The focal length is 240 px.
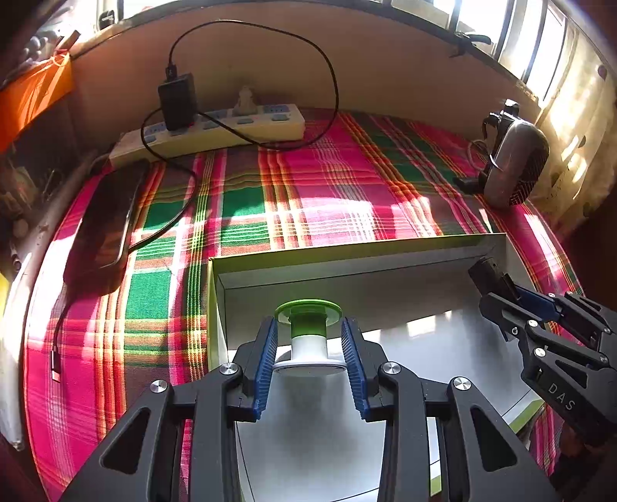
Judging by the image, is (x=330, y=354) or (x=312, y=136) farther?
(x=312, y=136)

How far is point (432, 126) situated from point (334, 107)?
0.216m

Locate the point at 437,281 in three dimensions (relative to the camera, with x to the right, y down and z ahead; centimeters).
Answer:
(10.1, 1.5, 16.7)

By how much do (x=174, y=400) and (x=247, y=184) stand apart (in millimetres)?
191

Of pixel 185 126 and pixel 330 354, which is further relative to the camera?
pixel 185 126

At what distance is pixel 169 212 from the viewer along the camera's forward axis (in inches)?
7.24

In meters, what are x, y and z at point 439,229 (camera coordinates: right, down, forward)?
(0.128, -0.032, 0.205)

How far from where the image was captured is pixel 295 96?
32.0 cm

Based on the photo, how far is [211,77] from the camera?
0.258 m

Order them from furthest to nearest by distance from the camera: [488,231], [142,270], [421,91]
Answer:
[421,91] > [488,231] > [142,270]

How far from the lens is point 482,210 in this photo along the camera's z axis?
0.240 metres

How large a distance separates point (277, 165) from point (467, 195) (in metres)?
0.242

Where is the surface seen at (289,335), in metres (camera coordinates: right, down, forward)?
(-0.011, 0.043, 0.135)

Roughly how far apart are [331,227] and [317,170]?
8.1 cm

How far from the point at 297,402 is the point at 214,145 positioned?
0.269 m

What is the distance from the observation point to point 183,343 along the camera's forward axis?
0.412ft

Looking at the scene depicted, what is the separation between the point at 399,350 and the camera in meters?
0.136

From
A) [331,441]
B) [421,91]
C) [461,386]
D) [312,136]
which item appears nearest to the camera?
[461,386]

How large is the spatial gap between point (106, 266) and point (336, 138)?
29.4 centimetres

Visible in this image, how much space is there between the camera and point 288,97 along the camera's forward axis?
31.9 cm

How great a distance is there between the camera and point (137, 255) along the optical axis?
0.510ft

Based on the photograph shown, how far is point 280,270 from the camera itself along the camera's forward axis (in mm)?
140

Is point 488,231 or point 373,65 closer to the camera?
point 488,231
